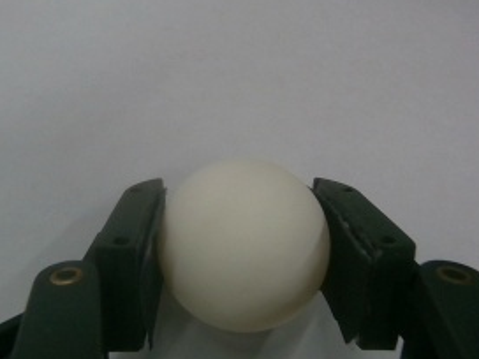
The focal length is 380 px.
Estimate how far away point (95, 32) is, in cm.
15.2
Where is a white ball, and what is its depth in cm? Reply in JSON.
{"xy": [243, 236], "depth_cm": 6.6}
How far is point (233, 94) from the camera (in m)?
0.144
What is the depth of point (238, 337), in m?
0.100
